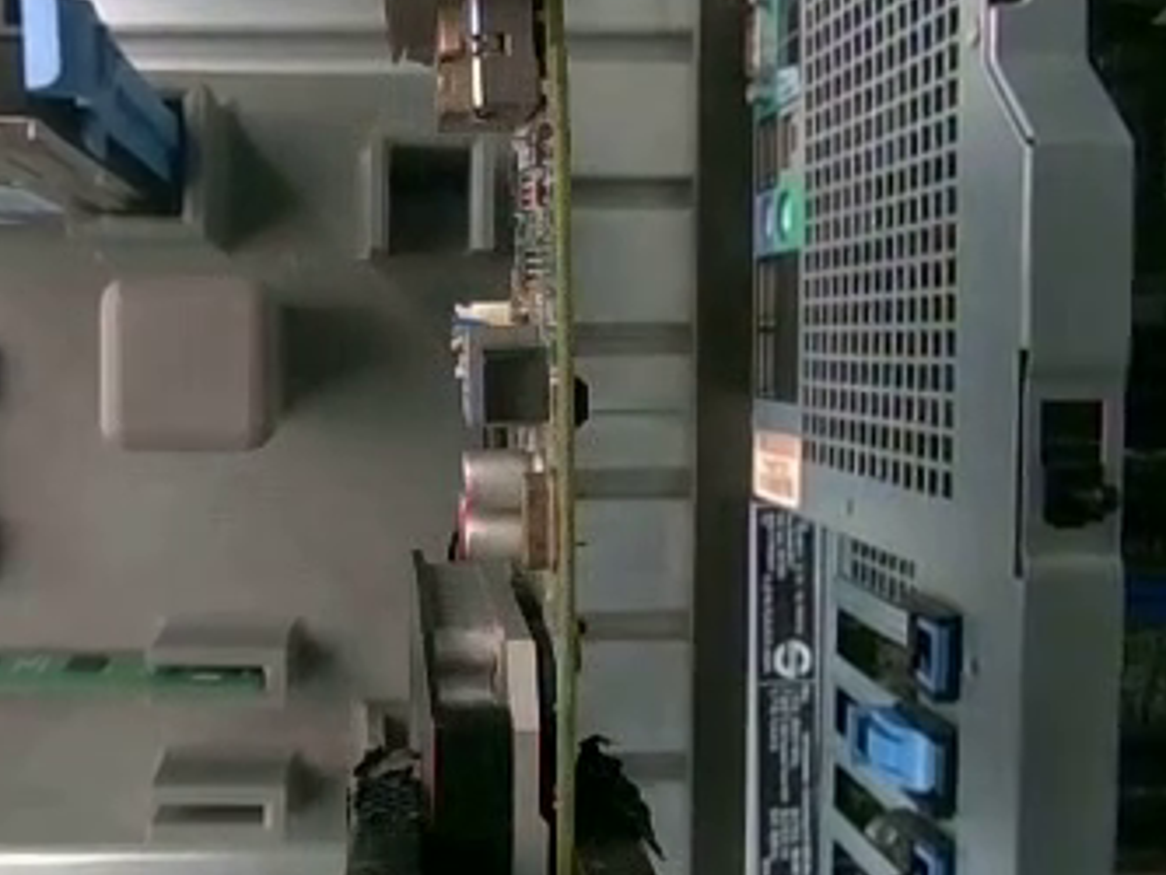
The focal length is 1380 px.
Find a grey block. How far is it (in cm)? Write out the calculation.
Location: (194, 376)
Edge pixels: (103, 362), (278, 362)
Apparent span = 278 - 103 = 175 px
Physical span ≈ 2.9 cm
Depth = focal length · physical span / apparent span = 1380 · 2.9 / 175 = 22.9 cm
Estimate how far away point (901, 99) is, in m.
0.262
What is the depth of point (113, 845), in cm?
37.9
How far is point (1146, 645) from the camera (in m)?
0.369
